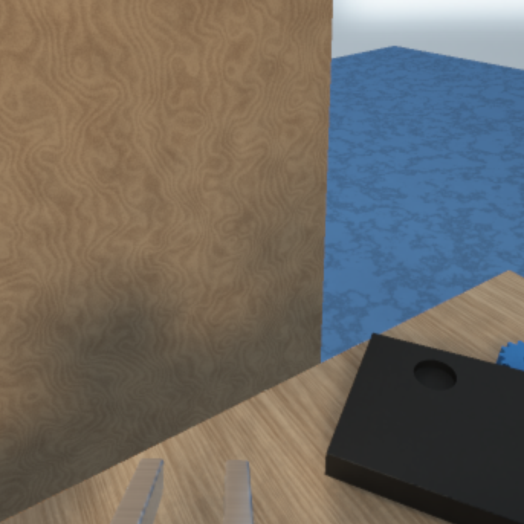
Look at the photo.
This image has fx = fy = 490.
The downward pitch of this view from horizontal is 34 deg.
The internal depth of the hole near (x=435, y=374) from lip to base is 0.007 metres.
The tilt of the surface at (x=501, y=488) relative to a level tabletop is 0 deg.
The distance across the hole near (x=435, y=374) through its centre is 0.028 metres.
